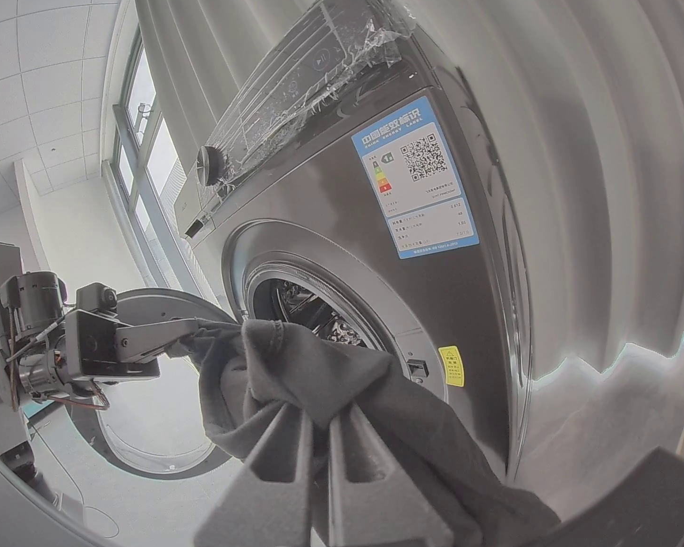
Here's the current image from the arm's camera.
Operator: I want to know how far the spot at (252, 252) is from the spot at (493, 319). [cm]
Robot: 32.6
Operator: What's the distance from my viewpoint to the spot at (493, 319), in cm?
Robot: 18.3
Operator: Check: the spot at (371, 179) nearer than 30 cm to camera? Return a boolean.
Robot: true
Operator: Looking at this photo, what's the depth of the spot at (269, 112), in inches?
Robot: 8.0
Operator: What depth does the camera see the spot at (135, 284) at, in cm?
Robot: 285.0
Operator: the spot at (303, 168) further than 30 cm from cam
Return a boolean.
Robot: false
